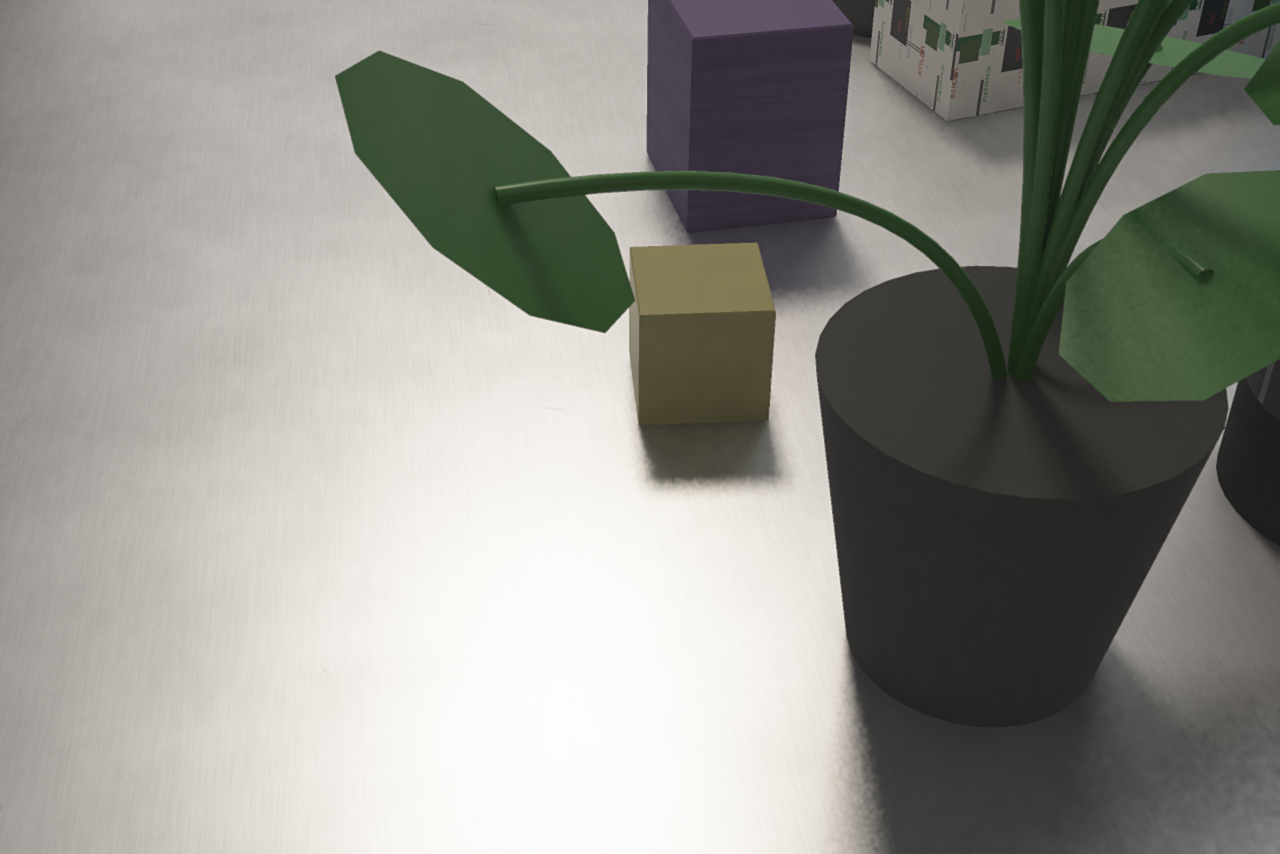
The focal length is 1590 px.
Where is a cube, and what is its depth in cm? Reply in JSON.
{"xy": [700, 334], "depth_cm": 51.8}
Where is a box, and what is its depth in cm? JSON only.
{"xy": [747, 102], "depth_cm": 61.4}
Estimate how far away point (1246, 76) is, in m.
0.41
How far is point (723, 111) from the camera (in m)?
0.61
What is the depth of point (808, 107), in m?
0.62
